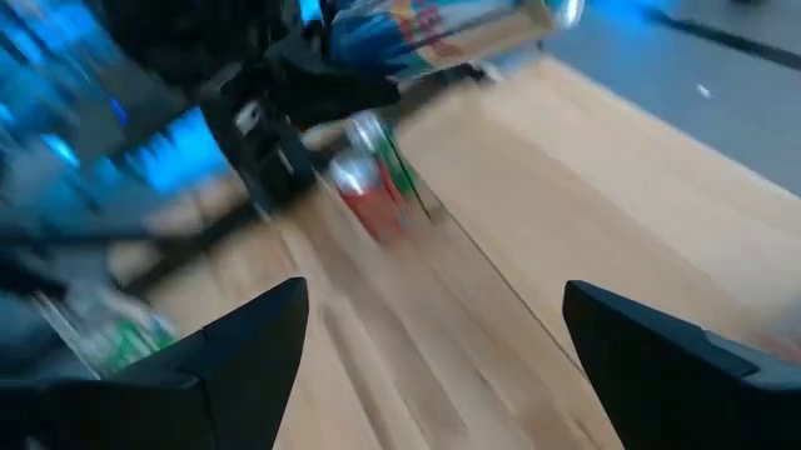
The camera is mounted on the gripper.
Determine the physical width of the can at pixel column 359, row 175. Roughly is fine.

0.06 metres

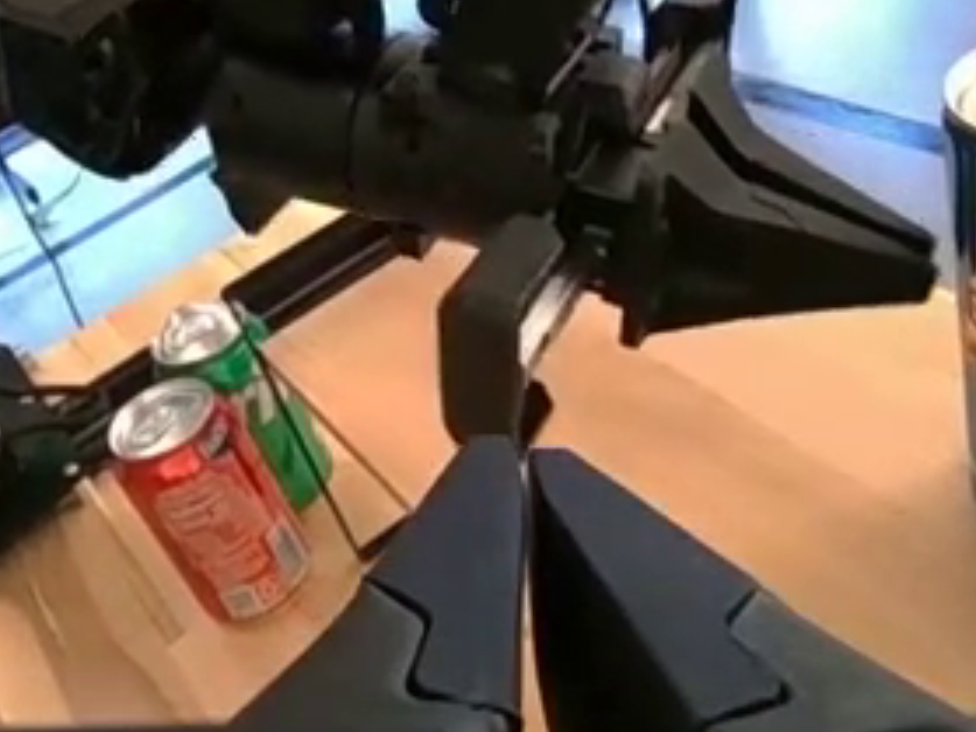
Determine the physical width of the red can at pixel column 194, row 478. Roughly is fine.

0.06 metres

